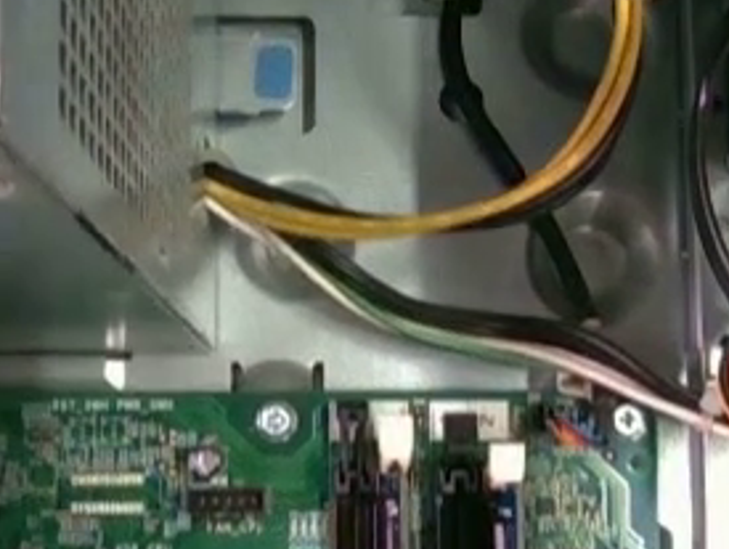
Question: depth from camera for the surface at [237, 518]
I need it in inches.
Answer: 8.2 inches

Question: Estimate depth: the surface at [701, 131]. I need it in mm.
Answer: 167 millimetres

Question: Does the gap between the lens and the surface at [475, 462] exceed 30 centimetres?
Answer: no

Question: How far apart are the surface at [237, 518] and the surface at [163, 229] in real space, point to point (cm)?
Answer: 7.7 centimetres

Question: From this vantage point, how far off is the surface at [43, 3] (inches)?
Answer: 3.7 inches

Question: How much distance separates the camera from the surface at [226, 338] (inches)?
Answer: 8.9 inches

